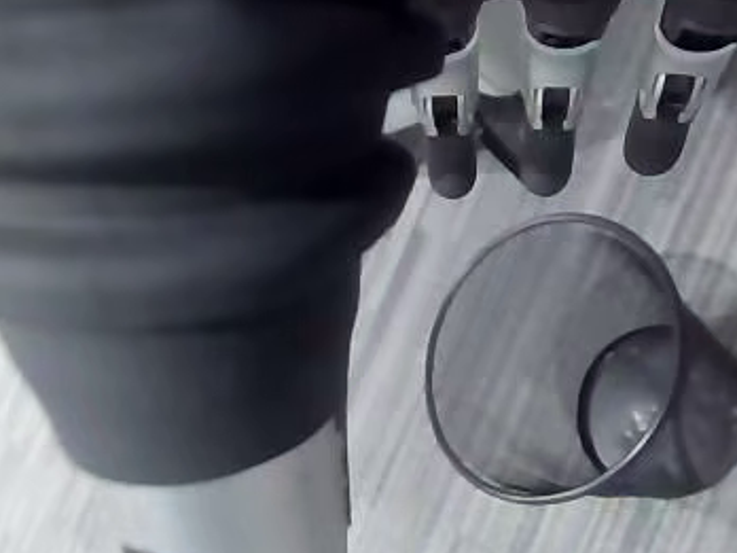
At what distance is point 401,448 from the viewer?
0.878 meters

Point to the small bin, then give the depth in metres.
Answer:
[579, 371], 0.623 metres

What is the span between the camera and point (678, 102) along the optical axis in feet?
0.461

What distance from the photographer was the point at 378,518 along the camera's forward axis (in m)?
0.864

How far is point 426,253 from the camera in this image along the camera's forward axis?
985 millimetres

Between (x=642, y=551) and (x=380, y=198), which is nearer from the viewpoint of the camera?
(x=380, y=198)

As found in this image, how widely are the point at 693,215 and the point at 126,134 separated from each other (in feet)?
2.440

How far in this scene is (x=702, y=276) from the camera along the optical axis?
0.653 metres

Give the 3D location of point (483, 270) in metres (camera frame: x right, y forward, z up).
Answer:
(0.099, 0.536, 0.006)

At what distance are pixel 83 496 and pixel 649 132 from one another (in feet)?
5.079

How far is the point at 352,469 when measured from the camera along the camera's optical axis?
932 millimetres

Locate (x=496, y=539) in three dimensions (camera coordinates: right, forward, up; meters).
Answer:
(0.150, 0.726, -0.306)

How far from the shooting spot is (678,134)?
0.506 ft

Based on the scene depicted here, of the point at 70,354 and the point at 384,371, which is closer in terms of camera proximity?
the point at 70,354

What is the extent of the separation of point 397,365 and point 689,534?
0.467 meters

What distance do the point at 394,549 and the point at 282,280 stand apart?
2.799ft

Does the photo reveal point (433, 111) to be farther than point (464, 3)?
Yes

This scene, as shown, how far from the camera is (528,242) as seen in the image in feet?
1.775
